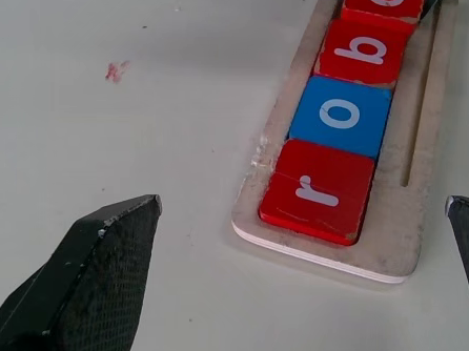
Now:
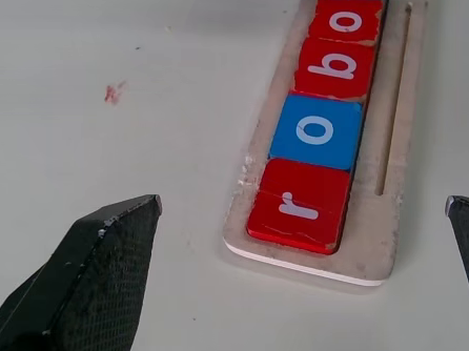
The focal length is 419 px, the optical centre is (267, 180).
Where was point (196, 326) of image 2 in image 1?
[197, 314]
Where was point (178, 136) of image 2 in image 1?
[190, 112]
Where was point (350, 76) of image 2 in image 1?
[379, 61]
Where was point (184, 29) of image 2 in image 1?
[202, 5]
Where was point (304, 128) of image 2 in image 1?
[328, 111]
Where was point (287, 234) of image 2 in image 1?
[304, 221]
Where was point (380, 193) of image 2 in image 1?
[404, 184]
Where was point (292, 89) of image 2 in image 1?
[316, 72]
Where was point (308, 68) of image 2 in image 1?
[334, 51]
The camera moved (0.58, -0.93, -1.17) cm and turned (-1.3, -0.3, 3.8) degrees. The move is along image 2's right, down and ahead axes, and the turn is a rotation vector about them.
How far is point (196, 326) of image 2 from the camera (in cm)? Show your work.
Same point in image 1: (197, 314)
Lens distortion: small
With the camera's turn undone = (197, 314) rotated by (1.3, 0.3, -3.8) degrees = (208, 308)
Shift in y = 308 - 326 = -18 px
Pixels from centre = 308 - 180 = 128 px
Depth = (focal length * move down - pixels from centre * move ahead) / shift = (419 * (-0.93) - 128 * (-1.17)) / (-18) = (-389.67 - (-149.76)) / (-18) = -239.91 / (-18) = 13.3 cm
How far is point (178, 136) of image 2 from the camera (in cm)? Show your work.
Same point in image 1: (190, 112)
Lens distortion: small
With the camera's turn undone = (190, 112) rotated by (1.3, 0.3, -3.8) degrees = (187, 107)
Shift in y = 107 - 136 = -29 px
Pixels from centre = 107 - 180 = -73 px
Depth = (focal length * move down - pixels from centre * move ahead) / shift = (419 * (-0.93) - (-73) * (-1.17)) / (-29) = (-389.67 - 85.41) / (-29) = -475.08 / (-29) = 16.4 cm
